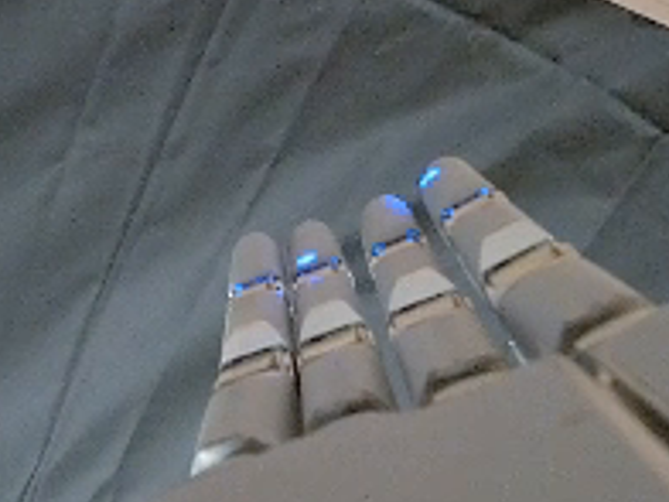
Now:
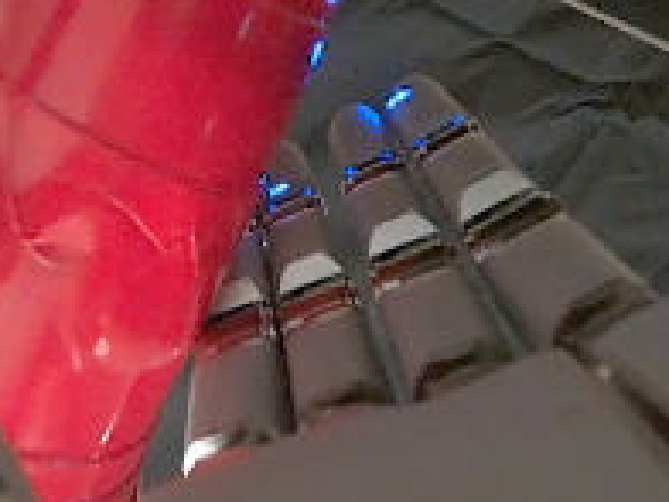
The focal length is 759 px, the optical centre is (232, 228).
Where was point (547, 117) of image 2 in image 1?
out of view
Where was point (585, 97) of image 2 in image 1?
out of view
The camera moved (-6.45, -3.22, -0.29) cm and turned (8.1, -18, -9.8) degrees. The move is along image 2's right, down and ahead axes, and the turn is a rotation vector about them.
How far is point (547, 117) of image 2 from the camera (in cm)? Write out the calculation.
In image 1: out of view, so can't triangulate
Depth by eye: about 70.6 cm
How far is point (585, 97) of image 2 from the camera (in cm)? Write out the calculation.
In image 1: out of view, so can't triangulate
Depth by eye: about 68.9 cm
